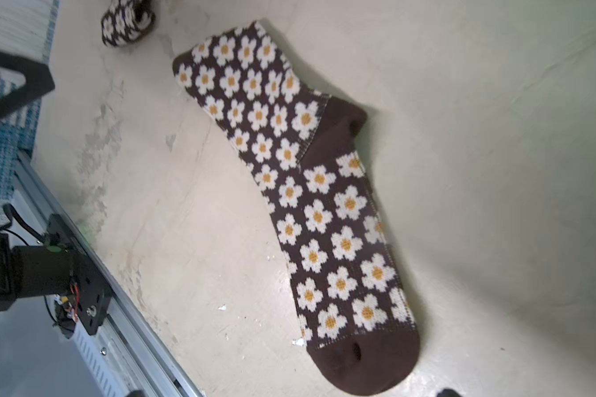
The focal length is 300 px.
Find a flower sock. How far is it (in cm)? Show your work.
Location: (288, 127)
Edges: (237, 28), (406, 375)
Size in pixels = √((406 - 237)² + (375 - 28)²) = 386 px
Physical size ≈ 26.8 cm
Depth = focal length · physical size / size in pixels = 300 · 26.8 / 386 = 20.8 cm
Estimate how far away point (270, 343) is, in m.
0.236
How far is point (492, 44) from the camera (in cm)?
15.6
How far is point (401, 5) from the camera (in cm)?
18.1
